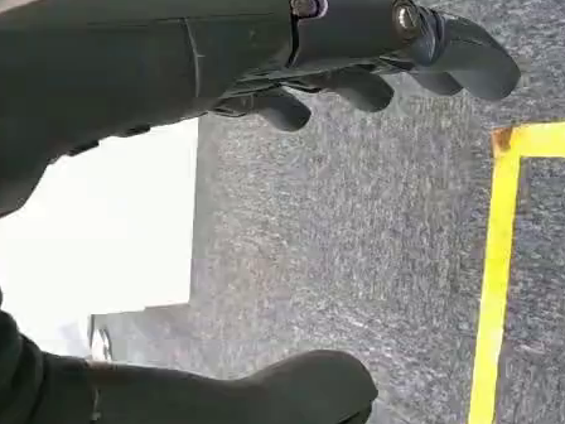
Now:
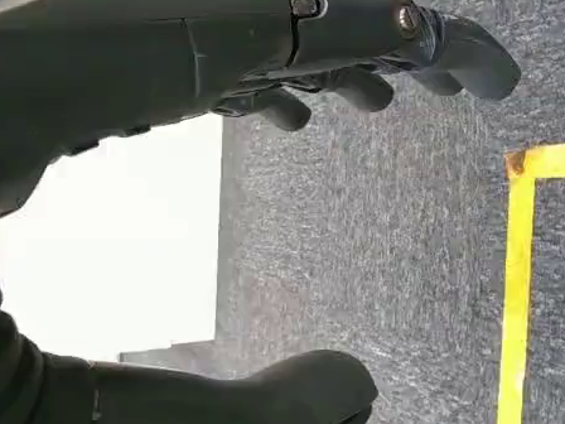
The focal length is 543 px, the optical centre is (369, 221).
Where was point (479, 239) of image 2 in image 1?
[461, 214]
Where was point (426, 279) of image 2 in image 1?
[406, 252]
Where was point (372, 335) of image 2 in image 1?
[350, 305]
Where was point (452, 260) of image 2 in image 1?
[432, 235]
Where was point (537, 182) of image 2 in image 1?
[523, 160]
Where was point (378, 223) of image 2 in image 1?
[359, 194]
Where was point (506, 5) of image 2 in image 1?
out of view
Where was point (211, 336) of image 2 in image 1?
[185, 299]
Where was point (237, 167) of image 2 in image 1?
[215, 129]
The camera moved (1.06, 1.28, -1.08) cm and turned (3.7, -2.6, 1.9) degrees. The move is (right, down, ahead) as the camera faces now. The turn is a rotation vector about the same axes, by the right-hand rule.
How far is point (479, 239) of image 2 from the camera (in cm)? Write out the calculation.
Match in image 1: (461, 214)
Lens distortion: small
Without the rotation = (461, 214) rotated by (-3.7, 2.6, -1.9) degrees = (487, 246)
Disparity in x = 487 - 479 = 8 px, too small to triangulate
Depth by eye: about 92.7 cm
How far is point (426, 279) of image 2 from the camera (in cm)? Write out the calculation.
Match in image 1: (406, 252)
Lens distortion: small
Without the rotation = (406, 252) rotated by (-3.7, 2.6, -1.9) degrees = (433, 286)
Disparity in x = 433 - 426 = 7 px, too small to triangulate
Depth by eye: about 103.8 cm
